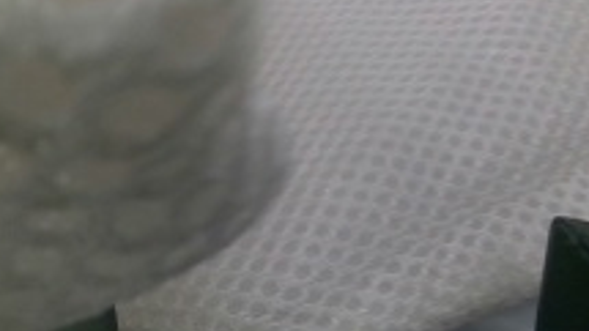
Which of the two, point 516,86 or point 297,324, is further from the camera? Answer: point 516,86
Let me know the depth of point 469,110. Answer in m. A rough figure will do. Answer: 0.14 metres
I want to know how far point 499,138 is from the camera. Answer in m. A rough figure will do. Answer: 0.13 metres
Estimate the distance between the camera and point 387,157. Answer in m. A rough figure will do. Answer: 0.13 metres
